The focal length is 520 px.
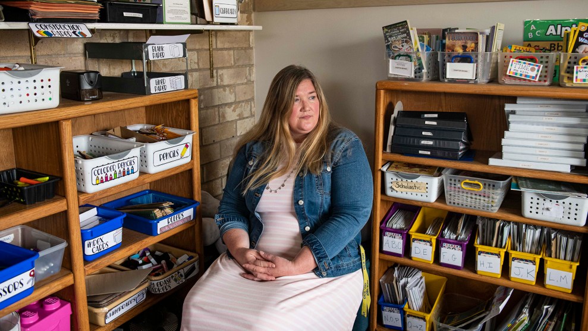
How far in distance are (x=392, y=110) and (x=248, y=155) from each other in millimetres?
695

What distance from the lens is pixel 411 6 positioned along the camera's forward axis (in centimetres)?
231

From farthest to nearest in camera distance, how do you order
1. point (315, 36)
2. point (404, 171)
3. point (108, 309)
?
1. point (315, 36)
2. point (404, 171)
3. point (108, 309)

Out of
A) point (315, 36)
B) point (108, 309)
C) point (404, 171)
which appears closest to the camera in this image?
point (108, 309)

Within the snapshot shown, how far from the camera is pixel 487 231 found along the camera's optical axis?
2.17m

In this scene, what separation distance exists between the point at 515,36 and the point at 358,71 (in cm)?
72

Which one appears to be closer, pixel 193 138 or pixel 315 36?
pixel 193 138

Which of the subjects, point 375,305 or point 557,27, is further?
point 375,305

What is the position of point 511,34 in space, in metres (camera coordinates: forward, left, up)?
(2.13, -0.89, 0.54)

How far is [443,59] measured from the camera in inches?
81.0

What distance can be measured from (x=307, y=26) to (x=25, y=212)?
1638mm

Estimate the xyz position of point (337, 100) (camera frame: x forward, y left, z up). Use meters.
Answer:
(2.62, -0.22, 0.33)

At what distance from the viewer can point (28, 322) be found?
1.64 m

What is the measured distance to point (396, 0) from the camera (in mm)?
2324

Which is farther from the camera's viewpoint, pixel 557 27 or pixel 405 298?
pixel 405 298

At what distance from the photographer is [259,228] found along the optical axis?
2053mm

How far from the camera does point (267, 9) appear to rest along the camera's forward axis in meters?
2.74

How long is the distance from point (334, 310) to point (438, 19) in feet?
4.34

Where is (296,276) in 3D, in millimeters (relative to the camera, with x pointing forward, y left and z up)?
(1856, -11, -397)

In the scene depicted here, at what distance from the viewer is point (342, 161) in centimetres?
201

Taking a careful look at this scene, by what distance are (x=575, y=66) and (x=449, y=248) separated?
854 mm

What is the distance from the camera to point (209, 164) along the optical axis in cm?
266

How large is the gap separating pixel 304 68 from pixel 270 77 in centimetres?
80
